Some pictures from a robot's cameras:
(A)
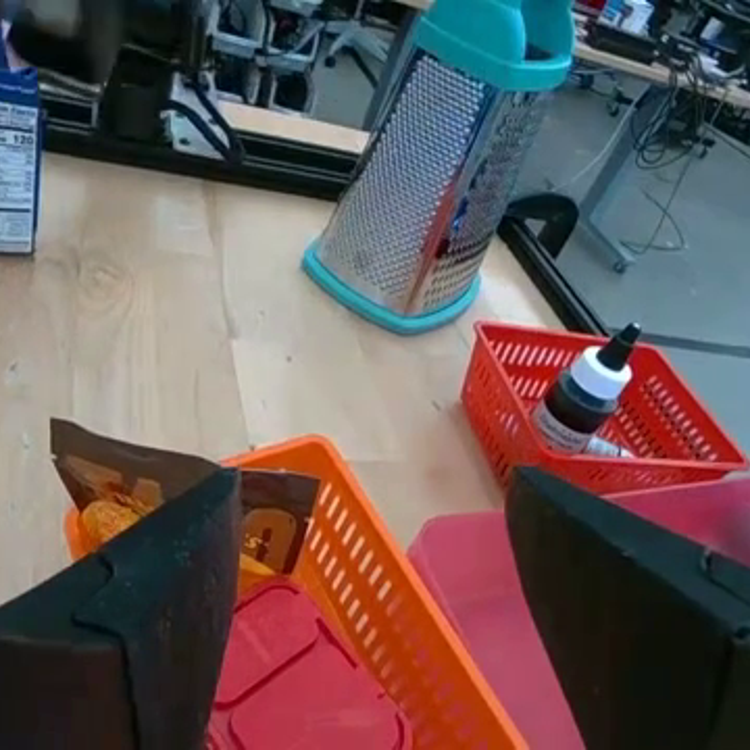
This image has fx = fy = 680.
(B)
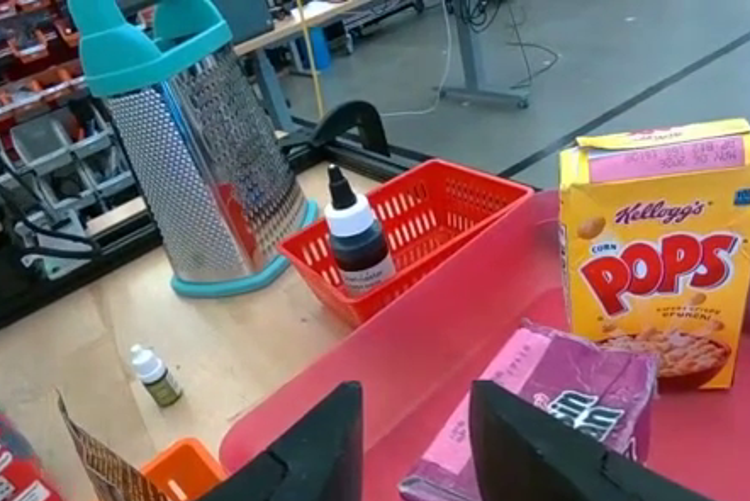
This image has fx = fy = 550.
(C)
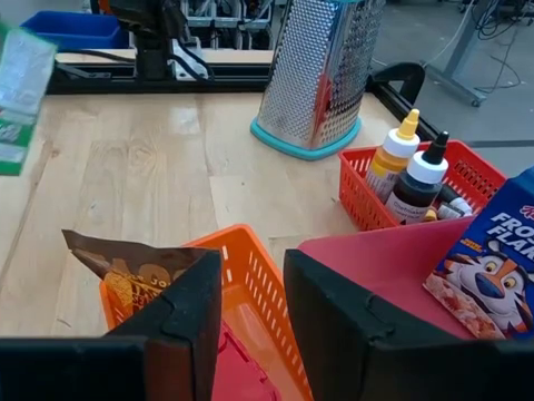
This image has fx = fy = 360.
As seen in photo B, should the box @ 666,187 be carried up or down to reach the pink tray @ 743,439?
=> Down.
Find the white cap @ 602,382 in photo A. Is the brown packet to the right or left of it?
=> Left.
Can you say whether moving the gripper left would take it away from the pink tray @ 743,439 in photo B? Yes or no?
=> Yes.
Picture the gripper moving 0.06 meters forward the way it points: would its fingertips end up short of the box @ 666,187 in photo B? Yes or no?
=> Yes.
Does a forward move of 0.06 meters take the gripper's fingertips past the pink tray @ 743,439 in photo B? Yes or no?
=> No.
